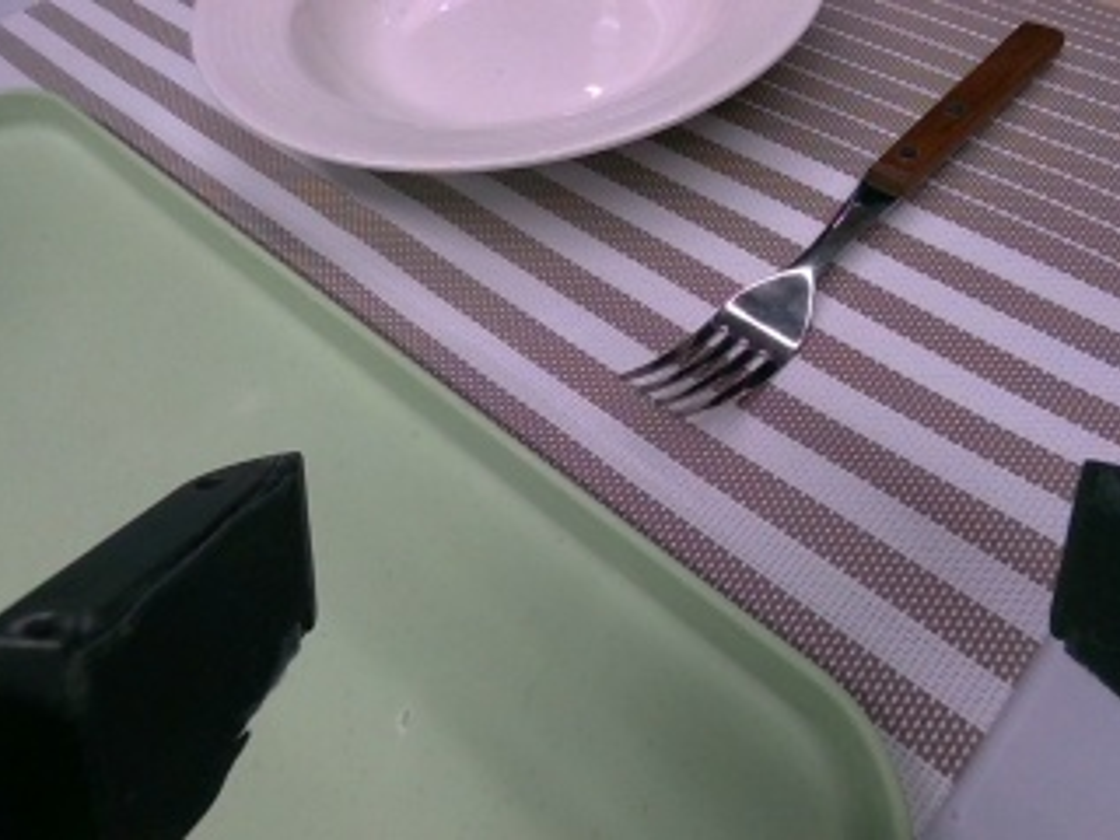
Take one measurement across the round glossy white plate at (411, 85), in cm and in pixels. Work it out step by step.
Real size ≈ 15.7 cm
Opposite edges: (211, 85), (743, 85)
Apparent size = 743 - 211 = 532 px
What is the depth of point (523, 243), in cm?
23.0
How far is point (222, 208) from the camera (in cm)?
25.0
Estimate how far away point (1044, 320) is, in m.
0.201
